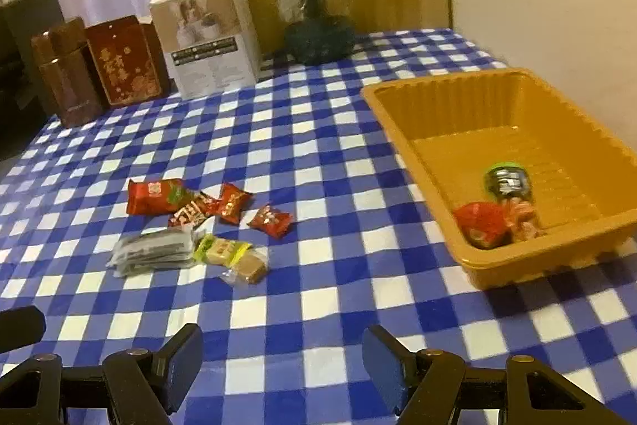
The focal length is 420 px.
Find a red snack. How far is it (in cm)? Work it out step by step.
Location: (270, 220)
Endpoints: (256, 213), (288, 229)
Span in pixels = √((288 - 256)² + (229 - 213)²) = 36 px
Actual span ≈ 3.2 cm
Distance from the camera = focal length · actual span / span in pixels = 420 · 3.2 / 36 = 37.3 cm
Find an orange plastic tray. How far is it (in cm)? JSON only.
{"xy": [455, 125], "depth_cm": 43.7}
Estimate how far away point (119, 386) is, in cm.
7.7
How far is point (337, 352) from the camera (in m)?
0.275
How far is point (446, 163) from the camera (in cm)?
40.6
